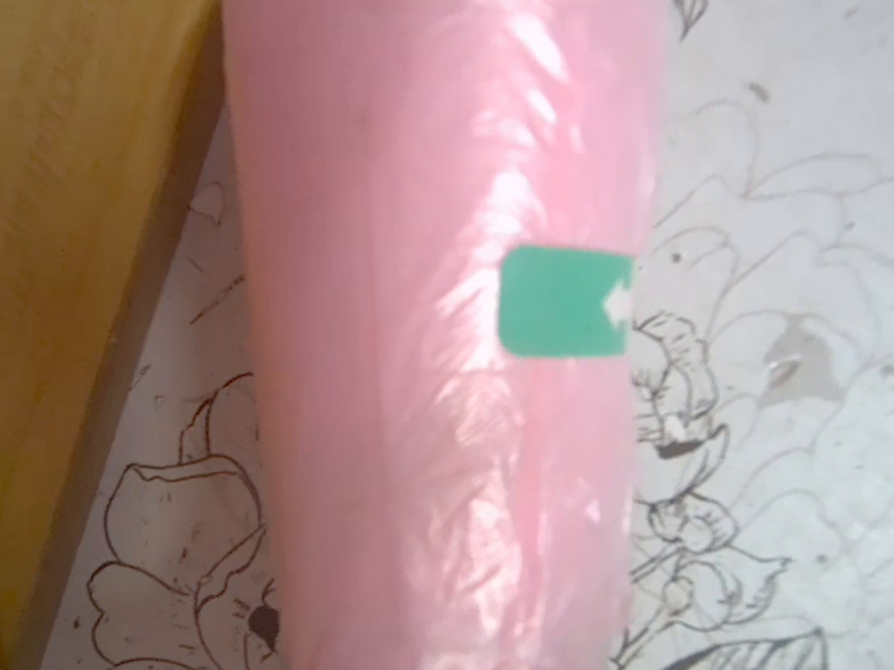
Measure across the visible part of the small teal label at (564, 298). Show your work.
Actual size ≈ 1.1 cm
Edges: (560, 358), (569, 248)
Size in pixels = sqrt((569 - 560)^2 + (358 - 248)^2) = 110 px
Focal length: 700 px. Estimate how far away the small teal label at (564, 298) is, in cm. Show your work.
Depth = focal length * actual size / size in pixels = 700 * 1.1 / 110 = 7.0 cm
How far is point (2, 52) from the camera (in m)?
0.123
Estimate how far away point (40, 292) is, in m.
0.126
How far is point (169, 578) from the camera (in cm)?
13.8
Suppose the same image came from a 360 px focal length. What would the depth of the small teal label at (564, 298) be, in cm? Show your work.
Depth = focal length * actual size / size in pixels = 360 * 1.1 / 110 = 3.6 cm
